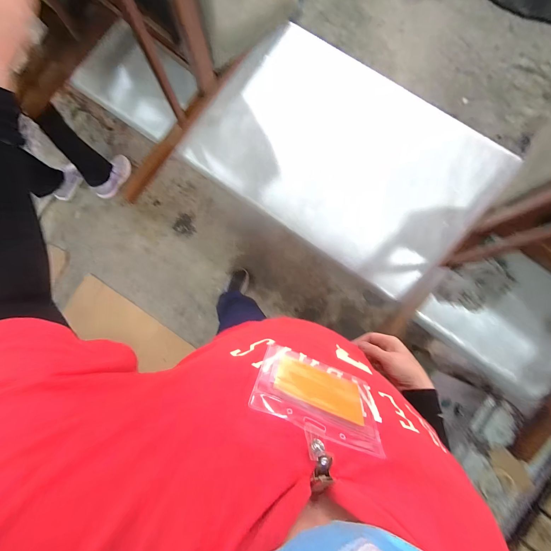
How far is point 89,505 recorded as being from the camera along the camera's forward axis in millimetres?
138

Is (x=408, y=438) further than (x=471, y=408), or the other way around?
(x=471, y=408)

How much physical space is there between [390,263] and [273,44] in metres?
0.733

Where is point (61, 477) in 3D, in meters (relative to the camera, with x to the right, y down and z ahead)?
(-0.115, 0.108, 0.146)

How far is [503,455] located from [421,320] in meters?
0.487

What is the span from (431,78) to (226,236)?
4.840 ft

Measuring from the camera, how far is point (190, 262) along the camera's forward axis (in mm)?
1466

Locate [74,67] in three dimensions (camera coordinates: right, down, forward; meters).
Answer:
(-0.610, -0.632, 0.824)

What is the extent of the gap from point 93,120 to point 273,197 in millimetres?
1463

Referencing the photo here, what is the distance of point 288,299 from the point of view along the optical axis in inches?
56.95

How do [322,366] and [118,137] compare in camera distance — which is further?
[118,137]

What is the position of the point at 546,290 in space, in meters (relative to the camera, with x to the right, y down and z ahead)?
(0.734, 0.040, 0.736)

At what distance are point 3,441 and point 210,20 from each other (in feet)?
2.668

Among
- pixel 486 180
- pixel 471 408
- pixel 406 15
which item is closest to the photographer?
pixel 486 180

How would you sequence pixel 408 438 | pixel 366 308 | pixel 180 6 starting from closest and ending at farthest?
pixel 408 438 < pixel 180 6 < pixel 366 308

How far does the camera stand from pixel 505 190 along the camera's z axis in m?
0.699

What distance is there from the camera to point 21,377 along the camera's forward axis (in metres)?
0.194

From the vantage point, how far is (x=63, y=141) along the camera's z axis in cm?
119.4

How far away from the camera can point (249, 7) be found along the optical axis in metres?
0.756

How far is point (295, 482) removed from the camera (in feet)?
0.529

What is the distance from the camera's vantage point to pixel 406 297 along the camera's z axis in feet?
2.345

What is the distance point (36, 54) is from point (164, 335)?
3.479 feet
